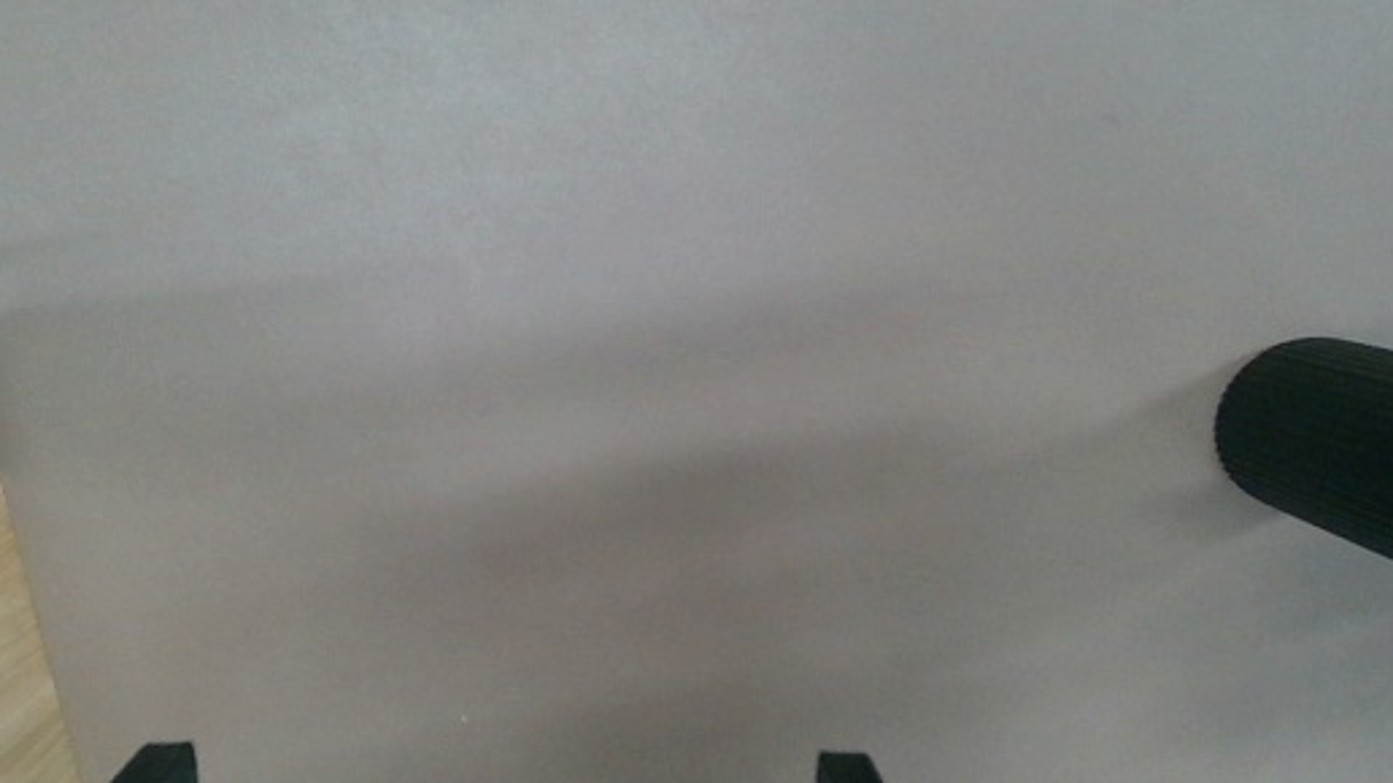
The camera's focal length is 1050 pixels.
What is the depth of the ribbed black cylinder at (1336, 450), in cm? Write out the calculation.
Real span ≈ 9.3 cm
Endpoints: (1321, 528), (1358, 345)
Span in the image = √((1358 − 1321)² + (528 − 345)²) = 187 px
Depth = focal length × real span ÷ span in the image = 1050 × 9.3 ÷ 187 = 52.2 cm
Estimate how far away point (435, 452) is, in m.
0.55
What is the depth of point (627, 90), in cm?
52.3
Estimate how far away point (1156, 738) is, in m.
0.60
